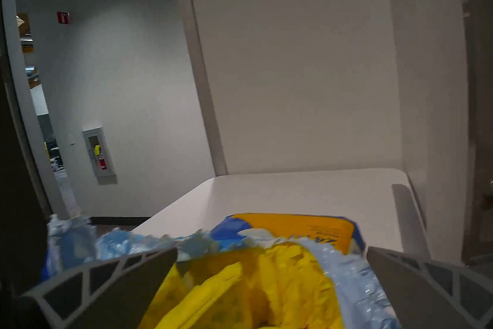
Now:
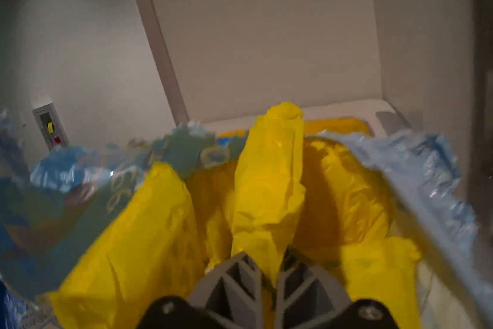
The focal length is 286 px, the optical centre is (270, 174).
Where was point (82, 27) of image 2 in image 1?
[136, 62]
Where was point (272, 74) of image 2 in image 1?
[303, 137]
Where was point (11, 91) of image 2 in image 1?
[64, 113]
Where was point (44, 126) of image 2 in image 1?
[91, 147]
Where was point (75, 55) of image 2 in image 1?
[127, 86]
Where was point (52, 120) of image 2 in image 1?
[99, 143]
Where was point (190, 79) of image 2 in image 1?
[231, 134]
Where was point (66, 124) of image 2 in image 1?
[113, 149]
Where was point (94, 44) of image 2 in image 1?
[145, 78]
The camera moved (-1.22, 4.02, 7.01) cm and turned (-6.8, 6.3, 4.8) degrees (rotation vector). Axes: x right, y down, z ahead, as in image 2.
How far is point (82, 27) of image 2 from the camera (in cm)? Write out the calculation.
In image 1: (136, 62)
Lens distortion: too large to triangulate
Depth ≈ 215.9 cm
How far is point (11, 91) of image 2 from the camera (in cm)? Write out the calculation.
In image 1: (64, 113)
Lens distortion: too large to triangulate
Depth ≈ 252.7 cm
